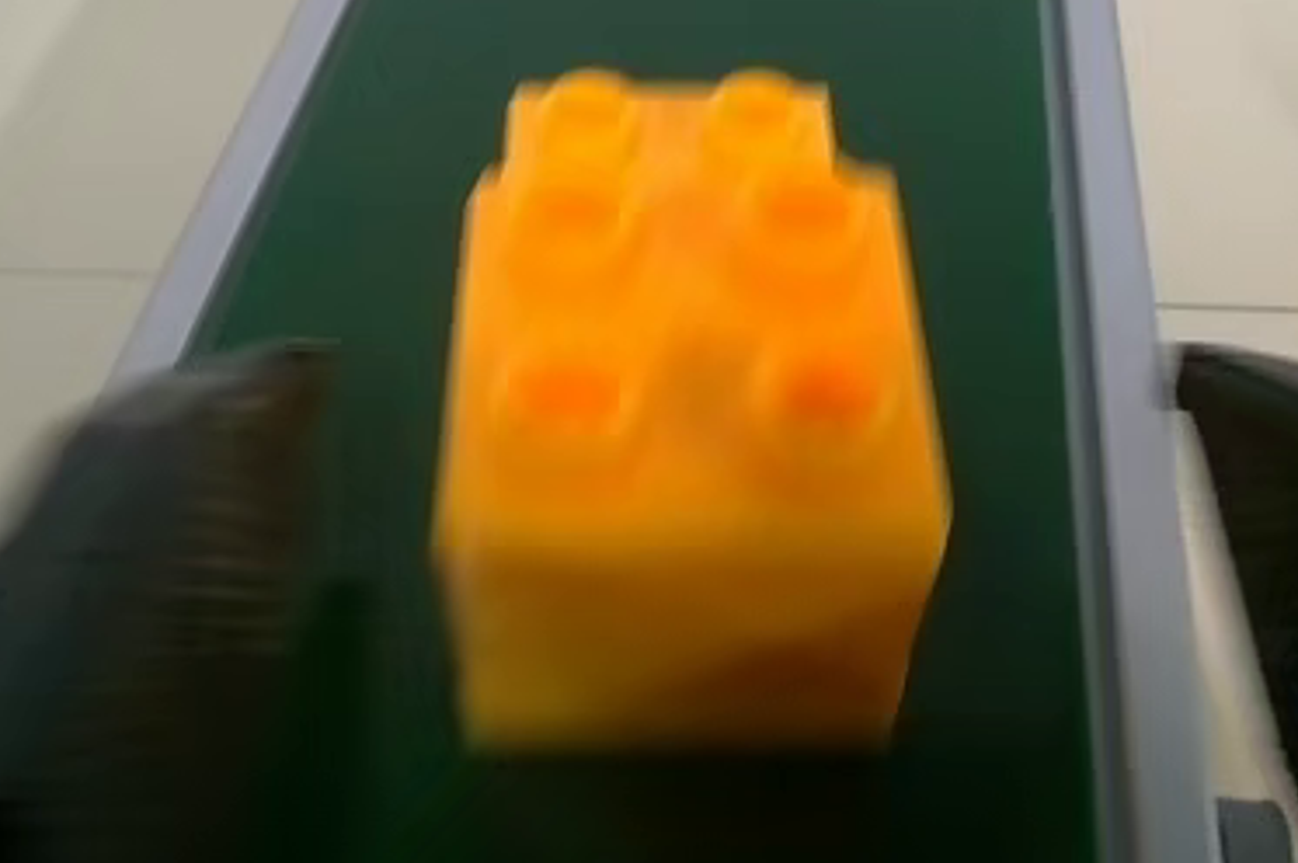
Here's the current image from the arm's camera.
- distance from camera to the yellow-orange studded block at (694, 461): 8.3 cm.
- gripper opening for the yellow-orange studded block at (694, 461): 3.1 cm.
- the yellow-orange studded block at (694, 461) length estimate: 5.2 cm.
